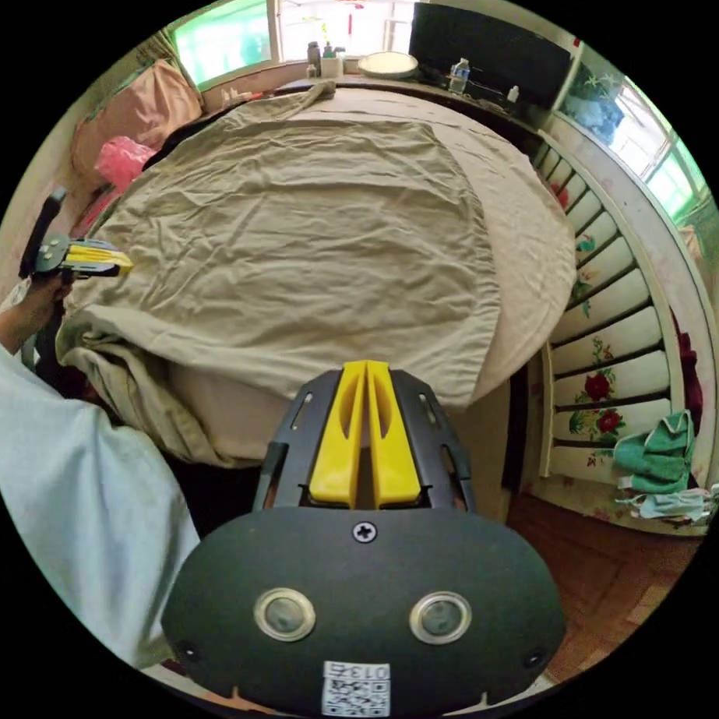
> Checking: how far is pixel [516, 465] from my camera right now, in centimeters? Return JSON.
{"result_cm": 89.4}
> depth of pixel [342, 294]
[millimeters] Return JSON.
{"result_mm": 210}
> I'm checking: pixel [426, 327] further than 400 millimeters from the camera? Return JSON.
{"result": false}
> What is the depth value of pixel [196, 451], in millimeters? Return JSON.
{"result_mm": 159}
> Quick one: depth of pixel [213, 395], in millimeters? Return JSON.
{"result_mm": 187}
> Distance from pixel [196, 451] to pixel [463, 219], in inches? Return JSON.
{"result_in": 16.2}
